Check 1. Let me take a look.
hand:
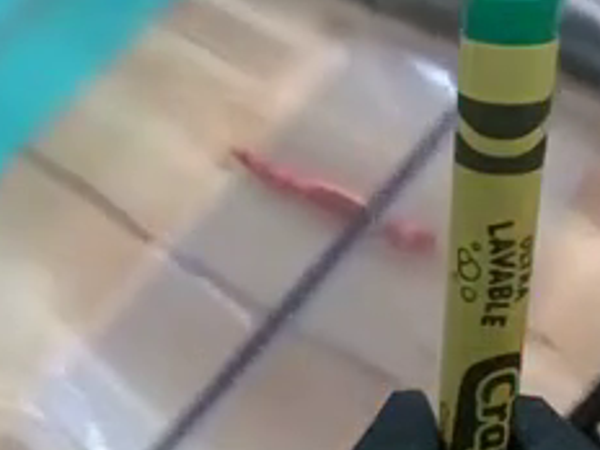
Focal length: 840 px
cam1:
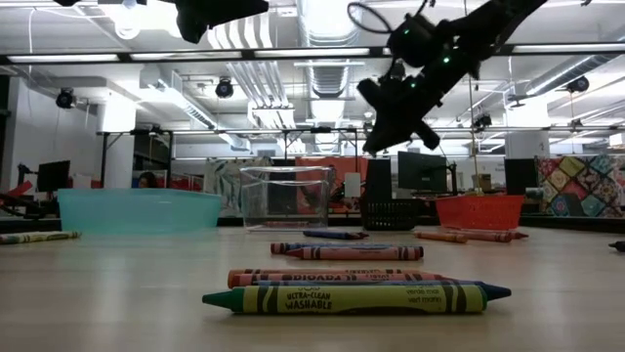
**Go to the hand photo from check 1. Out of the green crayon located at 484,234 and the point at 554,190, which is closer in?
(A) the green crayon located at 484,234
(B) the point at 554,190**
(A)

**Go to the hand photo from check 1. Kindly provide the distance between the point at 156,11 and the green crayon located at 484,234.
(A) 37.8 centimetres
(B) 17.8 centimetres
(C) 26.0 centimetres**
(A)

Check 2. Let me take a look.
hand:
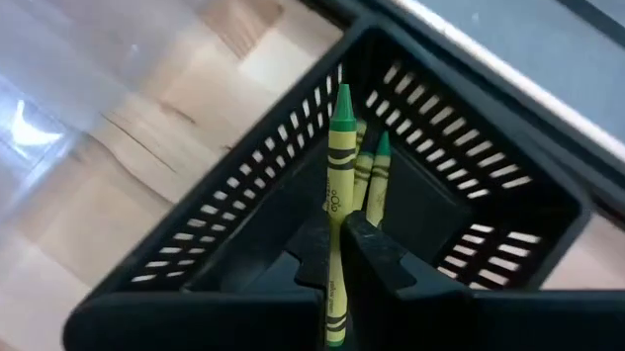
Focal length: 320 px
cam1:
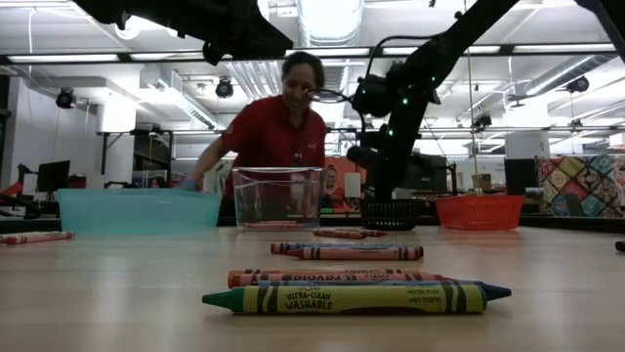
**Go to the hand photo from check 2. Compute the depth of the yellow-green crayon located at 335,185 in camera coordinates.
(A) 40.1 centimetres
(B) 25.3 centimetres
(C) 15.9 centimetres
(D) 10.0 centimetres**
(D)

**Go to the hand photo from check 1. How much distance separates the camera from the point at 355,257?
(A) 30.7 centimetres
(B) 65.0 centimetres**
(A)

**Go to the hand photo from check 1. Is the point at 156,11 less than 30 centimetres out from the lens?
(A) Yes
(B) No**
(B)

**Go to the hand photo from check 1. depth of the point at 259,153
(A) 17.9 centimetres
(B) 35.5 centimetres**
(B)

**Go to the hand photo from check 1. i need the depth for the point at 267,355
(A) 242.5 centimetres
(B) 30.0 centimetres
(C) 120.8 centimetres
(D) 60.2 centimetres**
(B)

